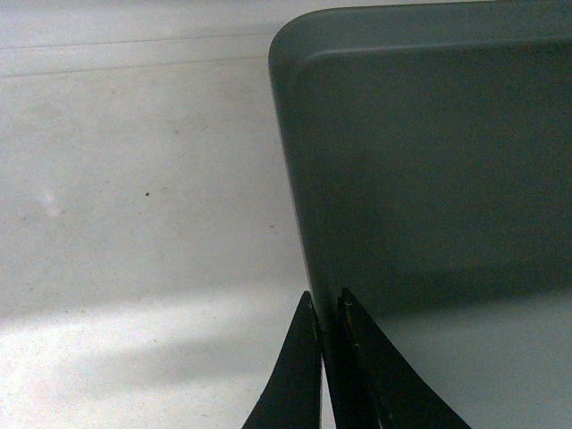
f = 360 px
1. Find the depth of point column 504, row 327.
10.4 cm
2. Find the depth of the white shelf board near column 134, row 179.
24.8 cm
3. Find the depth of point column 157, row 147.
26.4 cm
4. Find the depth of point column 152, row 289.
20.5 cm
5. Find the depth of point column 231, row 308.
19.9 cm
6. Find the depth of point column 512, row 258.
11.5 cm
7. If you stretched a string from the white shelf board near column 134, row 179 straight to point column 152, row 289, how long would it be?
8.5 cm
